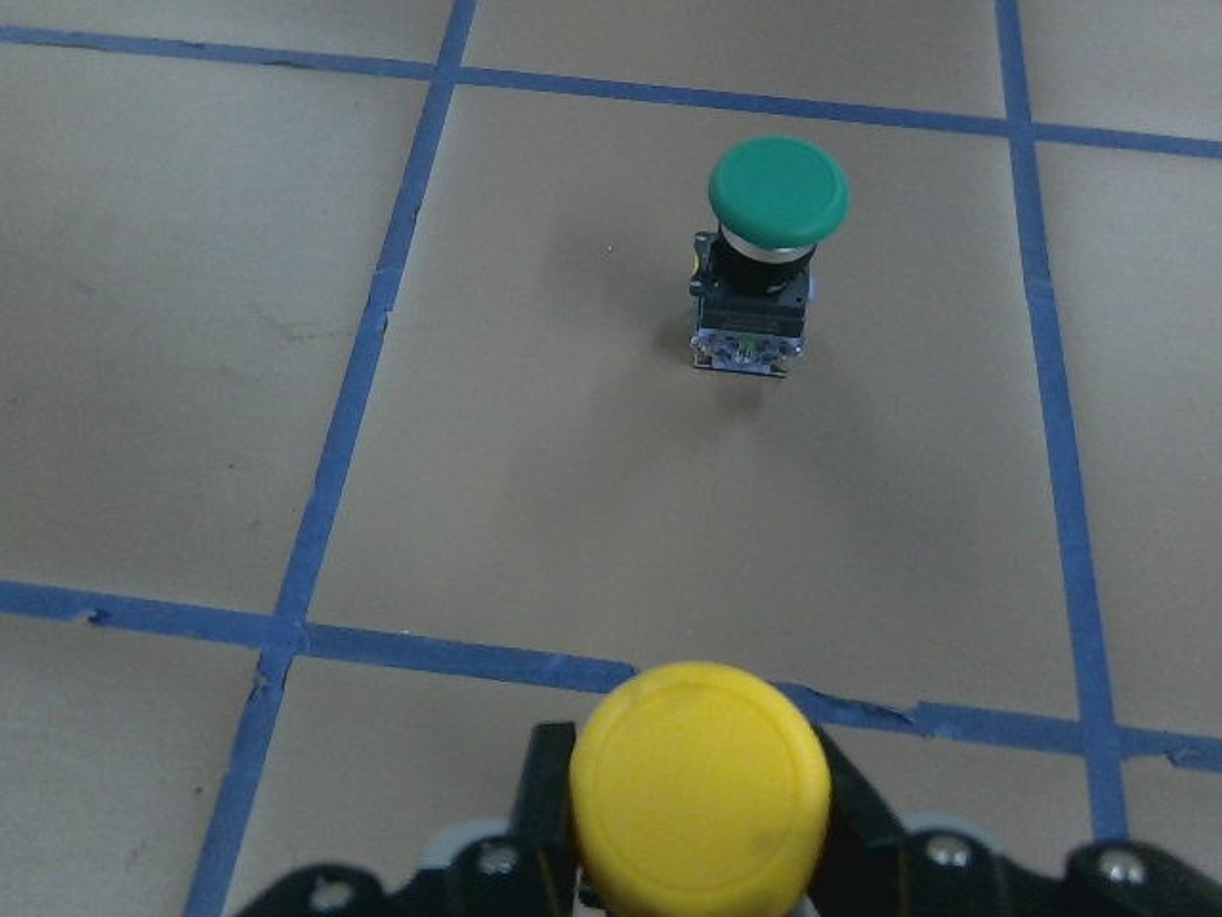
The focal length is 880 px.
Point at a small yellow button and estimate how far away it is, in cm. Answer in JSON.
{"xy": [701, 782], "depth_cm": 12.7}
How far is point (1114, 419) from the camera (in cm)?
29.6
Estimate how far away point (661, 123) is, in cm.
35.6
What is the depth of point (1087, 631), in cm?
26.5
